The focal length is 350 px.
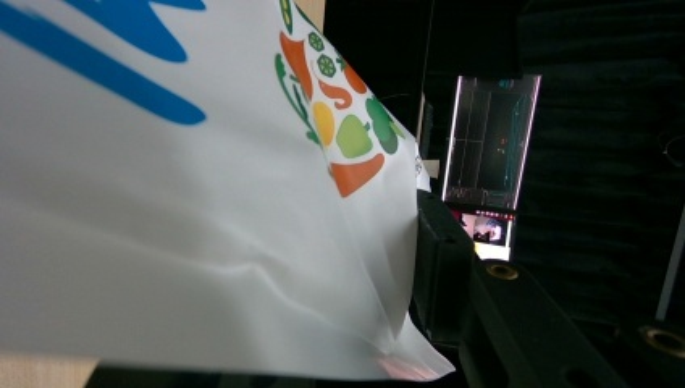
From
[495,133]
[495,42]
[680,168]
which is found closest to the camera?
[495,42]

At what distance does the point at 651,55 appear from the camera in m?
1.867

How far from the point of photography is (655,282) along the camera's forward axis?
205.0 cm

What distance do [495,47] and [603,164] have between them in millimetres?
1173

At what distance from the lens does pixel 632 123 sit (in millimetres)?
1940

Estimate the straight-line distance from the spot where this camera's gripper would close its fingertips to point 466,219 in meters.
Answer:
1.548

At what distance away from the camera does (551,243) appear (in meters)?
2.114

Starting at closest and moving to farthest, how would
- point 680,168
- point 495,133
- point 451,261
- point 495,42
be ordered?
1. point 451,261
2. point 495,42
3. point 495,133
4. point 680,168

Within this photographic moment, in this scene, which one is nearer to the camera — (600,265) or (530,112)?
(530,112)

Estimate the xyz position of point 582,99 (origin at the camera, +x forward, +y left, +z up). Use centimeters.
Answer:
(195.8, -135.1, 53.0)

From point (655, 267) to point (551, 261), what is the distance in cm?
55.9

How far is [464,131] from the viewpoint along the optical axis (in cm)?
150.5

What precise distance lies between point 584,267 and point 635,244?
30.4 cm

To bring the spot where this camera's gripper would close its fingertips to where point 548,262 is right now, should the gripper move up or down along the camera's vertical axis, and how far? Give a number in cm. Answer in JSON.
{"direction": "down", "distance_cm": 41.5}

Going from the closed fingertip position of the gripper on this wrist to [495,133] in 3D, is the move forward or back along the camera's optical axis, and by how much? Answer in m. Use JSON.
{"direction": "forward", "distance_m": 1.366}

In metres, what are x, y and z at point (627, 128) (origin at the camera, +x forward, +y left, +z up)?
(1.948, -1.598, 0.364)

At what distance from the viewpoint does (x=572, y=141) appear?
200.3 centimetres

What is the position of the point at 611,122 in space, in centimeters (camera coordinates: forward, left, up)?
(195.5, -151.3, 40.2)

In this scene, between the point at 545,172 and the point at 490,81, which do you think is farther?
the point at 545,172

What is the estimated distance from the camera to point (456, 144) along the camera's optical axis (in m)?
1.521

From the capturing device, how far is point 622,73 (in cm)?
190.7

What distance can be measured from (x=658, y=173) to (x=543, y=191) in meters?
0.603

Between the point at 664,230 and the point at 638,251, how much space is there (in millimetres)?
176

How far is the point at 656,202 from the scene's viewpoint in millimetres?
1989

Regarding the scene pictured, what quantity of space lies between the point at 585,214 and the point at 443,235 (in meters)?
2.435

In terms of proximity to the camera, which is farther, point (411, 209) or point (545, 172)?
point (545, 172)

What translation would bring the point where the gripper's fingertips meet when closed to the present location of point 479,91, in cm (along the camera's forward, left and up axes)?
(134.7, -56.3, 43.3)
